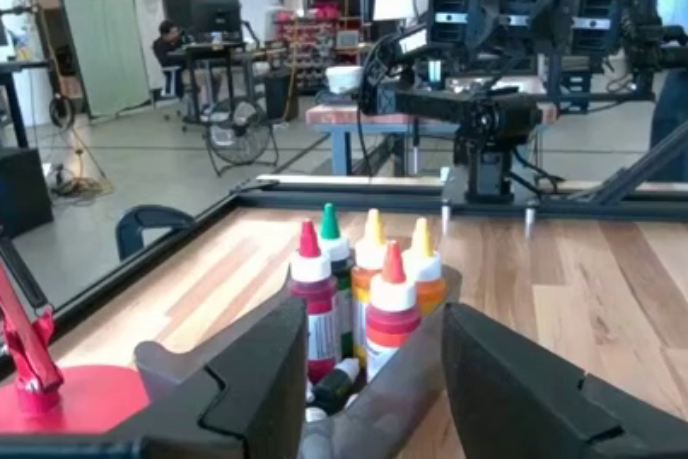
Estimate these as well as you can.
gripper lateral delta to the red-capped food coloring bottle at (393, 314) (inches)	right by 1.0
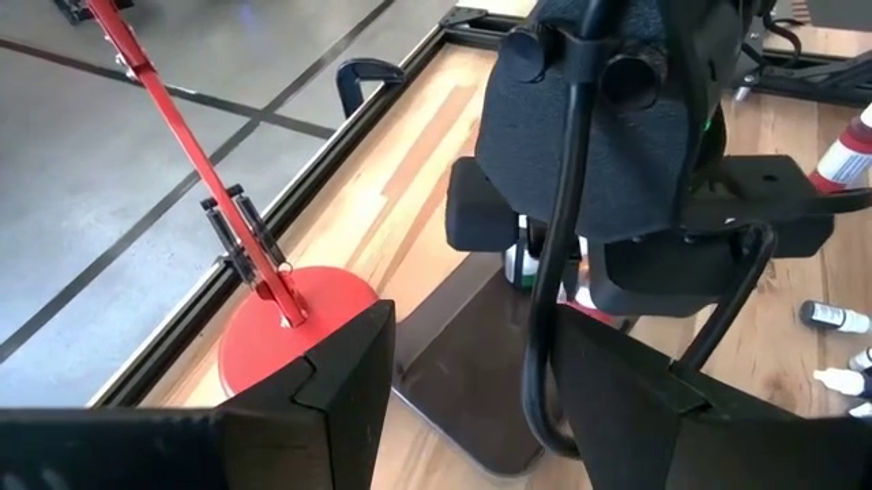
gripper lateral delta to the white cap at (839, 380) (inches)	right by 11.2
